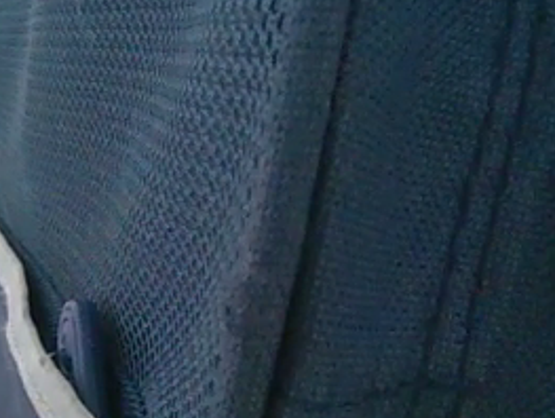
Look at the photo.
Distance from point (353, 150) to point (399, 385) (centimetres)? A rough figure will do. Leave out the unit.
3

Which object lies further away from the lens, point (117, 233) or point (353, 150)?
point (117, 233)

How far is point (117, 233) away from point (347, 277) (centimetres)? A rough figure will do. Leave out the unit.
4

depth from camera for point (336, 239)
(Unit: centimetres) A rough figure will do. Leave out the unit.
8

How far is it from point (245, 267) over to point (336, 239) (centimetres)? A rough figure will do. Leave out the unit.
1

